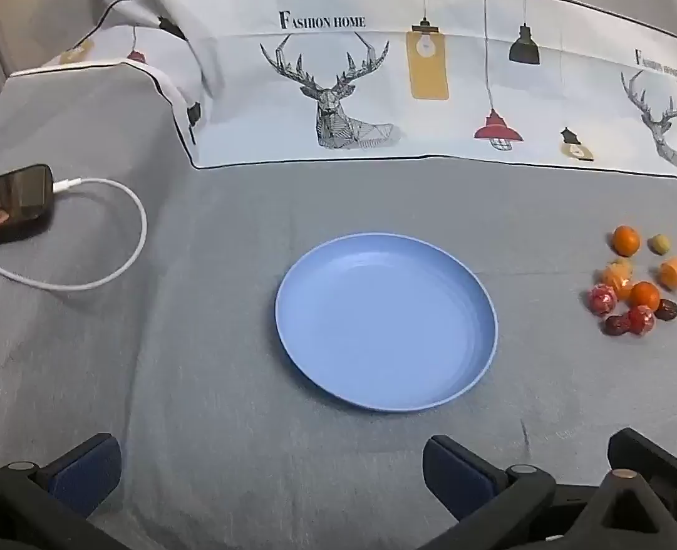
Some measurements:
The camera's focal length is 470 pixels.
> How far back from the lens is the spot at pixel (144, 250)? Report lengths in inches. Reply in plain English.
Its depth is about 16.1 inches.
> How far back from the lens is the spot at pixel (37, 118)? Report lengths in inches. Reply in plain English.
Its depth is about 14.3 inches.
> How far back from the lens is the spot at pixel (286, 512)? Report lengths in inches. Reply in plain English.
Its depth is about 11.9 inches.
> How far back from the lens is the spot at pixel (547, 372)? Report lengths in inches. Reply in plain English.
Its depth is about 15.2 inches.
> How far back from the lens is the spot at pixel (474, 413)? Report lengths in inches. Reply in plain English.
Its depth is about 14.1 inches.
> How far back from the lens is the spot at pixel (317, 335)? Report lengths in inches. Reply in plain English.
Its depth is about 15.8 inches.
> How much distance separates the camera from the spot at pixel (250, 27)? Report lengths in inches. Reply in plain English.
Maybe 23.3 inches.
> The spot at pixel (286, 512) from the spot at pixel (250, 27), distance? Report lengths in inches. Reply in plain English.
It's about 23.9 inches.
